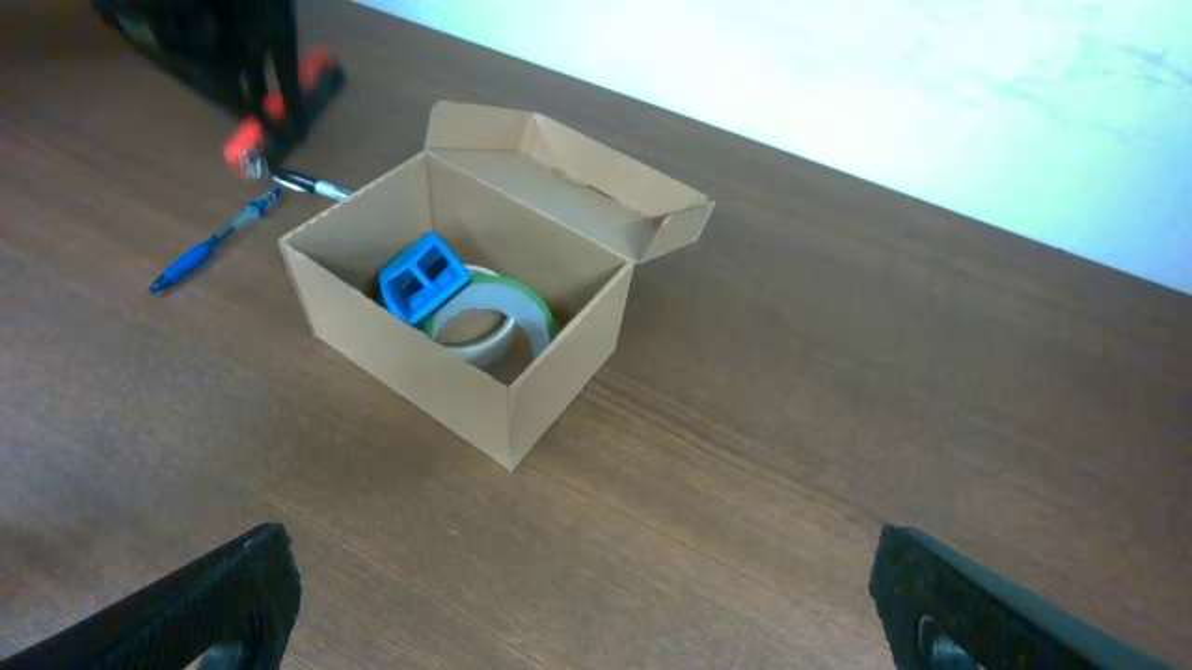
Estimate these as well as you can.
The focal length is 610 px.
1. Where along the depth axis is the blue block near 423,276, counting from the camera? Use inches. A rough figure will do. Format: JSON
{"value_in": 16}
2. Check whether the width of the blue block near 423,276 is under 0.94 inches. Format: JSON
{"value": false}
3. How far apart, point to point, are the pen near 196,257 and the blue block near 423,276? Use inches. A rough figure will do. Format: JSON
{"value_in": 9}
